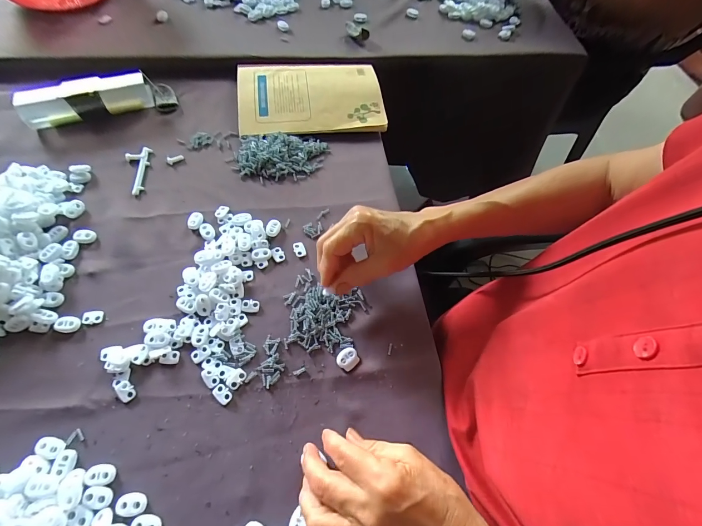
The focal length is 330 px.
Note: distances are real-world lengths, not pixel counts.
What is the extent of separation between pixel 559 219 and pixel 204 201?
1.333 feet

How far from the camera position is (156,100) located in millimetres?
474

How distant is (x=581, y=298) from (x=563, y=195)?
0.438ft

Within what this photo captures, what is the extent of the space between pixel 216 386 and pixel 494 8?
2.554 feet

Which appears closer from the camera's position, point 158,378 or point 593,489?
point 593,489

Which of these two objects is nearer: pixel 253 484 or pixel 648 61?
pixel 253 484

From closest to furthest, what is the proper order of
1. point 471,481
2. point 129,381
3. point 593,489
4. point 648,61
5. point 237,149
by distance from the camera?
point 593,489 → point 471,481 → point 129,381 → point 237,149 → point 648,61

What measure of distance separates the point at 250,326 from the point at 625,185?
1.288ft

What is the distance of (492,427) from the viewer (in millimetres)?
267

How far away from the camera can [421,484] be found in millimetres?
232

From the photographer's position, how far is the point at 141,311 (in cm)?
34.1

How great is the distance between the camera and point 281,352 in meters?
0.329

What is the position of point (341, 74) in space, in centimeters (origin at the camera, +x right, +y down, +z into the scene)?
(-1.5, -29.9, 51.9)

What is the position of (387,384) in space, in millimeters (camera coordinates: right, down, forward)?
(36, 120, 321)

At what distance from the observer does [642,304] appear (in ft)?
0.638

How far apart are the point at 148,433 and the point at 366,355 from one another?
0.689 ft

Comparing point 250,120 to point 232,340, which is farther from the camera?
point 250,120

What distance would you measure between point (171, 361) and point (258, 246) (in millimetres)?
147

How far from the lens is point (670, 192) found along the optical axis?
0.223 m

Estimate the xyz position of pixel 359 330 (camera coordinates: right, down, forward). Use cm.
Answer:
(0.9, 7.1, 34.5)

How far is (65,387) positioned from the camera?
0.993ft

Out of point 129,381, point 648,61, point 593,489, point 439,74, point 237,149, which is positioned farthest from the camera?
point 648,61

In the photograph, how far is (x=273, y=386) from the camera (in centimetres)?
31.4
